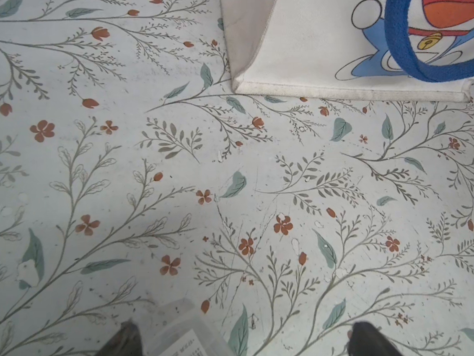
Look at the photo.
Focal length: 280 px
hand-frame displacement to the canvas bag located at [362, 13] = right by 3 inches, up by 4 inches, forward by 7 inches
